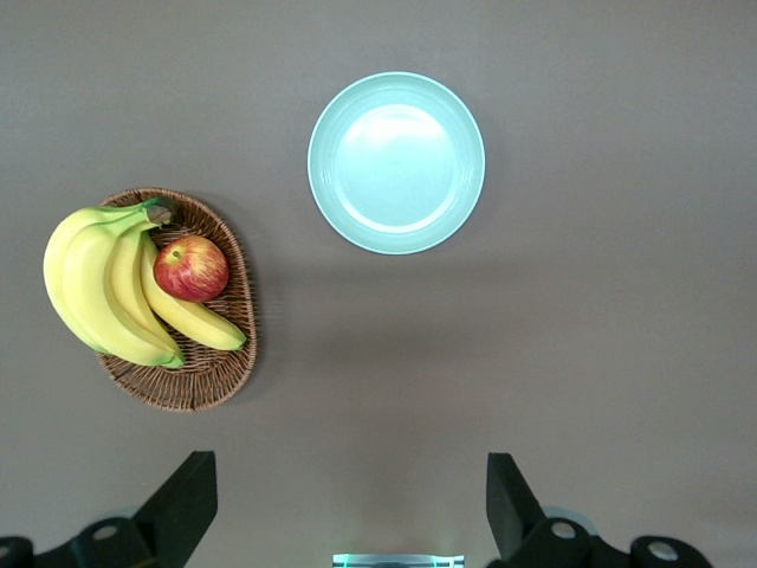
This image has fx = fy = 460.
### Does the plate at x=395, y=153 fit in 16 inches of space side to side? (Y/N)
Y

